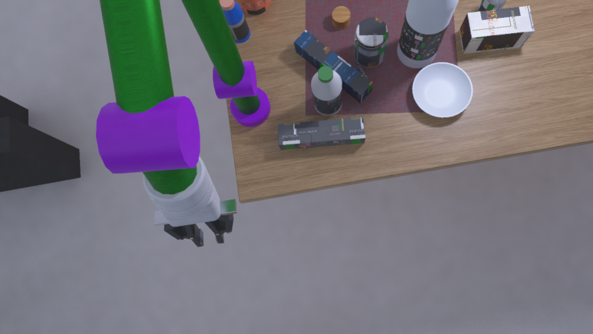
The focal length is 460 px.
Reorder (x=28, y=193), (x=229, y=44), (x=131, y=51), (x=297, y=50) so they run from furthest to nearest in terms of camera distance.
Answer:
(x=28, y=193) → (x=297, y=50) → (x=229, y=44) → (x=131, y=51)

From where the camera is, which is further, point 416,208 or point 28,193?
point 28,193

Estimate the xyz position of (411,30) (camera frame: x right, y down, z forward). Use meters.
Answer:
(0.229, -0.272, 0.920)

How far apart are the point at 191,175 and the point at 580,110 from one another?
89.9cm

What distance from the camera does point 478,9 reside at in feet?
3.450

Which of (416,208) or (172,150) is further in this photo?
(416,208)

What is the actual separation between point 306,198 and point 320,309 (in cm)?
41.6

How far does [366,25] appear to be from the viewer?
0.975m

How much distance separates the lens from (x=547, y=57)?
3.381 ft

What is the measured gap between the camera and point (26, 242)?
1.862m

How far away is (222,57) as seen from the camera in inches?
31.21

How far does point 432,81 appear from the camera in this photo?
3.411 feet

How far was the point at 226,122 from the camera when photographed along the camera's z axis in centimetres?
189.2

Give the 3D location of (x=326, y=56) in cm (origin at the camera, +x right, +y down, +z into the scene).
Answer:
(6.7, -24.6, 102.9)

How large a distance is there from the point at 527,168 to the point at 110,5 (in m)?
1.688

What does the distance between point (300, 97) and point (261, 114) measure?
0.342 ft

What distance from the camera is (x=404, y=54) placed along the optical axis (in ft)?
3.342
